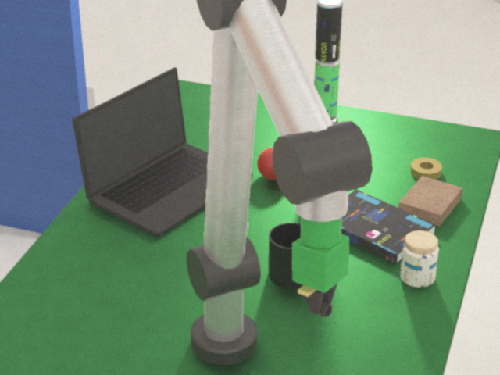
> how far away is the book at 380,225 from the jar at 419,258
0.7ft
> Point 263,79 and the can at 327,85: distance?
2.8ft
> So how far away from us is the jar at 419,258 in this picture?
6.6ft
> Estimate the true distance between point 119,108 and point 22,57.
3.5ft
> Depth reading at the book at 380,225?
7.2ft
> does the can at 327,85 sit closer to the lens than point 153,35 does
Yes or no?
Yes
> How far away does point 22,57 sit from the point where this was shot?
10.7ft
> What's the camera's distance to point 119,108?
7.5ft
